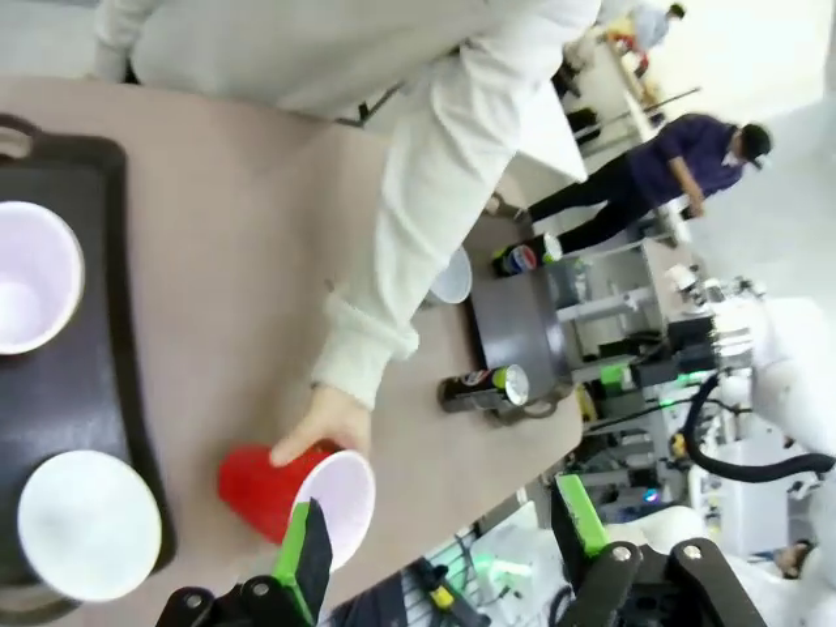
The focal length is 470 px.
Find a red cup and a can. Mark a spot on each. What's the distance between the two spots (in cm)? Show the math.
Red cup: at (259, 490), depth ≈ 37.2 cm
Can: at (498, 388), depth ≈ 67.9 cm
Difference in the image plane ≈ 26.2 cm
Depth difference = 67.9 - 37.2 = 30.7 cm
Straight-line distance = √(difference in the image plane² + depth difference²) = √(26.2² + 30.7²) = 40.4 cm
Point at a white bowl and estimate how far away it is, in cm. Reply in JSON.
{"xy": [451, 286], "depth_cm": 76.3}
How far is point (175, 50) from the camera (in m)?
0.437
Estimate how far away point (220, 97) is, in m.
0.511
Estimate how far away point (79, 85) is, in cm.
35.6
